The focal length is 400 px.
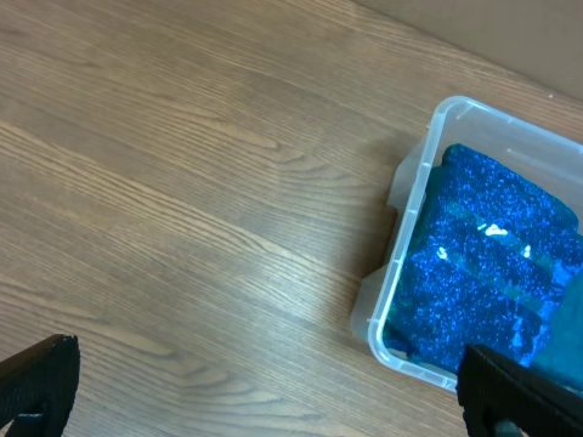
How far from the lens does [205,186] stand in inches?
19.09

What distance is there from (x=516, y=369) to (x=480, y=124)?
39.9cm

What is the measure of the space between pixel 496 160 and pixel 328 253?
0.724 ft

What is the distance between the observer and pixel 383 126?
1.778ft

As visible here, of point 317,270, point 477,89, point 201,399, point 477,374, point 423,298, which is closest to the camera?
point 477,374

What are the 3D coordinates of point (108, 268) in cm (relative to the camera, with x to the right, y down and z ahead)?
(-21.3, 5.9, 44.5)

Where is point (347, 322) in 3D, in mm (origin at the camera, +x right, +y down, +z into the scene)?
(67, 124, 475)

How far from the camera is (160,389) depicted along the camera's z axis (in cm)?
42.6

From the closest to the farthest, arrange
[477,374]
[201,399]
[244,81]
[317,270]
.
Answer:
[477,374] → [201,399] → [317,270] → [244,81]

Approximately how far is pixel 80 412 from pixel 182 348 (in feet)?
0.411

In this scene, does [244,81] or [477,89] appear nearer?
[244,81]

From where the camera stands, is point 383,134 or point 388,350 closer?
point 388,350

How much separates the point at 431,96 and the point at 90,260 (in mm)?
498

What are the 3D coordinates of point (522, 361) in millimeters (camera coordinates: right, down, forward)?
(213, 132, 374)

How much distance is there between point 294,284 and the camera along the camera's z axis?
47.5cm

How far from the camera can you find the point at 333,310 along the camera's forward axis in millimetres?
475

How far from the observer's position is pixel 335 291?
481mm

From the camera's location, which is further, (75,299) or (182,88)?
(182,88)

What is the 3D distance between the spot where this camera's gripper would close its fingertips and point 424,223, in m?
0.319

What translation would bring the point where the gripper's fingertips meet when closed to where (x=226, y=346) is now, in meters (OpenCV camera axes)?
(-0.068, 0.113, 0.352)

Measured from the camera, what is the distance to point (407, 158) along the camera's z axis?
0.489 metres

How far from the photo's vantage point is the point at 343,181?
51.5cm

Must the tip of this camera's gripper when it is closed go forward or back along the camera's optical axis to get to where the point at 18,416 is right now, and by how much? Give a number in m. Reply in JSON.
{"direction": "back", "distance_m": 0.021}

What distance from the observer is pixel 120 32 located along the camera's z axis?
0.515m

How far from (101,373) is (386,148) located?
0.443 meters

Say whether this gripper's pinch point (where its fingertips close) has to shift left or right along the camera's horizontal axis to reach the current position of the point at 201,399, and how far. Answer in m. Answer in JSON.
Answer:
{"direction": "left", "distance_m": 0.094}

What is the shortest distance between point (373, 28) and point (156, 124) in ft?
1.112
